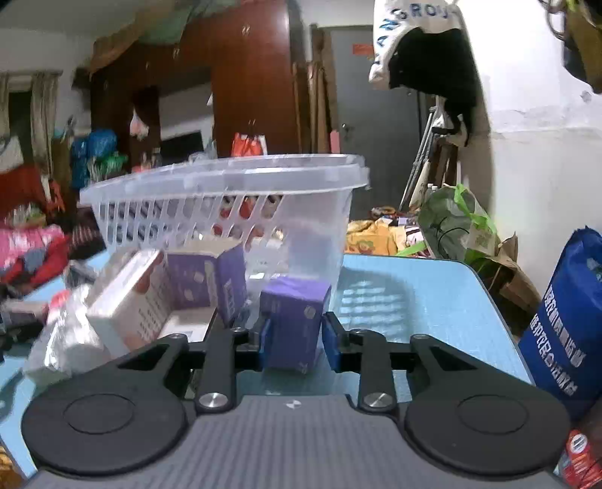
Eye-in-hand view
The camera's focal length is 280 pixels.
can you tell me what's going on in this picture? a black gripper is closing around a small purple box on a table, with a basket and other packages nearby in a cluttered room.
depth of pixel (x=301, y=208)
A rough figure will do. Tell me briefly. Pixel (x=301, y=208) appears at a camera distance of 0.2m.
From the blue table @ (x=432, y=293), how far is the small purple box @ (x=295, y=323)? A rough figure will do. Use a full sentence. The Euclidean distance from the blue table @ (x=432, y=293) to the small purple box @ (x=295, y=323) measures 0.2m.
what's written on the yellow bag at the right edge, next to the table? that bag is blue, with white writing
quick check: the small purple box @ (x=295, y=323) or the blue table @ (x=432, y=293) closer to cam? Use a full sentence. Between the small purple box @ (x=295, y=323) and the blue table @ (x=432, y=293), the one that comes first in depth is the small purple box.
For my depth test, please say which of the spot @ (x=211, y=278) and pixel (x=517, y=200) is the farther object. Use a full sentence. As for the spot @ (x=211, y=278) and pixel (x=517, y=200), the farther away is pixel (x=517, y=200).
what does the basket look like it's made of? translucent plastic
